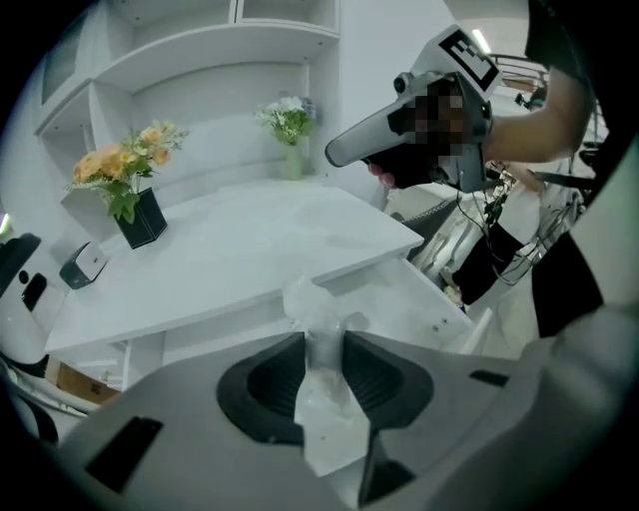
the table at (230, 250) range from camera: 23.7 centimeters
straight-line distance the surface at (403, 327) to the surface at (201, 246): 43.2 centimeters
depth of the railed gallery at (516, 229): Can't see any railed gallery
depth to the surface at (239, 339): 23.4 centimeters
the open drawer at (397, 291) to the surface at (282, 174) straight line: 64.2 centimeters
